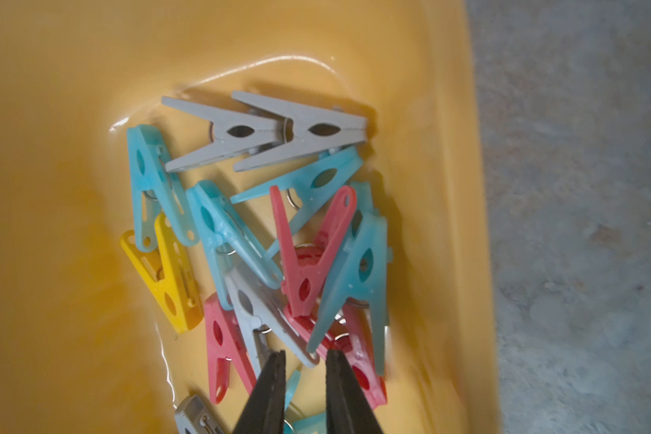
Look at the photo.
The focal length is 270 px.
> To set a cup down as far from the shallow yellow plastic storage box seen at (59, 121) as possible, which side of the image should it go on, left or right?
Right
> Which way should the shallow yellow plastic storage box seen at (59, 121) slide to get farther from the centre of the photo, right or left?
Left
